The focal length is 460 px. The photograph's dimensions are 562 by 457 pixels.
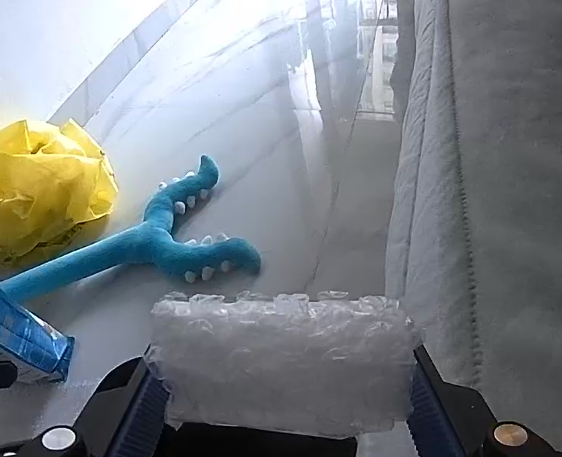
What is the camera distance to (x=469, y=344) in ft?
0.56

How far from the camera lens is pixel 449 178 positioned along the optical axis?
23.8 cm

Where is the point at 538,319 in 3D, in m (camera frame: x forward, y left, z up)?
(0.161, -0.102, -0.036)

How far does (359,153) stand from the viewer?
885 millimetres

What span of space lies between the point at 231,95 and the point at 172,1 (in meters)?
0.61

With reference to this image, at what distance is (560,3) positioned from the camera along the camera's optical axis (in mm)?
325

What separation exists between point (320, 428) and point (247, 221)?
0.73 meters

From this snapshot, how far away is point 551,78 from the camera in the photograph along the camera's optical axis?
262mm

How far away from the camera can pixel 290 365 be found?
0.300 feet

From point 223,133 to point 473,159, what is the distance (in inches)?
31.82

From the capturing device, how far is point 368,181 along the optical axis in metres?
0.83

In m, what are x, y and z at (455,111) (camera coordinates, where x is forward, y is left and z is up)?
(0.278, -0.113, 0.076)

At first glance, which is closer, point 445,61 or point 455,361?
point 455,361

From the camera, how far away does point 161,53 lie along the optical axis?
131.4 cm

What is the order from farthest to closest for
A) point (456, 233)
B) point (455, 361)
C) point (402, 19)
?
point (402, 19), point (456, 233), point (455, 361)

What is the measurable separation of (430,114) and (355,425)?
0.875 feet

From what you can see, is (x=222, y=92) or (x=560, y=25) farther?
(x=222, y=92)

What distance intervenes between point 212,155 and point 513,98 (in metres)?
0.75

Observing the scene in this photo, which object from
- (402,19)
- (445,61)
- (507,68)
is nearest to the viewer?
(507,68)

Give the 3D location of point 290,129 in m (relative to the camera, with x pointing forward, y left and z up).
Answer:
(0.962, -0.019, 0.208)

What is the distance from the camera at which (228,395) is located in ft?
0.31

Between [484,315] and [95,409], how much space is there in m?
0.15
